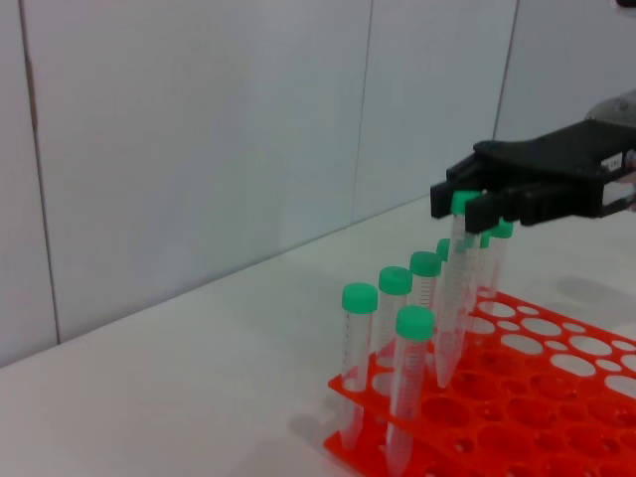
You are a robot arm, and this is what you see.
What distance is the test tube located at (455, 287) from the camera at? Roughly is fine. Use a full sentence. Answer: The estimated depth of the test tube located at (455, 287) from the camera is 366 millimeters.
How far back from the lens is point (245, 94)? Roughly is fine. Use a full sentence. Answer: Point (245, 94) lies at roughly 576 millimeters from the camera.
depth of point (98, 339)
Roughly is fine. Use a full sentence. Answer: In this image, the depth of point (98, 339) is roughly 497 millimeters.
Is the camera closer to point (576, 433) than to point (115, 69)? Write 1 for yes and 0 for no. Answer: 1
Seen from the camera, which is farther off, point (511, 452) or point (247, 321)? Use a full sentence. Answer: Of point (511, 452) and point (247, 321), the one with the larger depth is point (247, 321).
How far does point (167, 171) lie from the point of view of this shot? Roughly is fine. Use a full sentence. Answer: The depth at point (167, 171) is 532 millimeters.
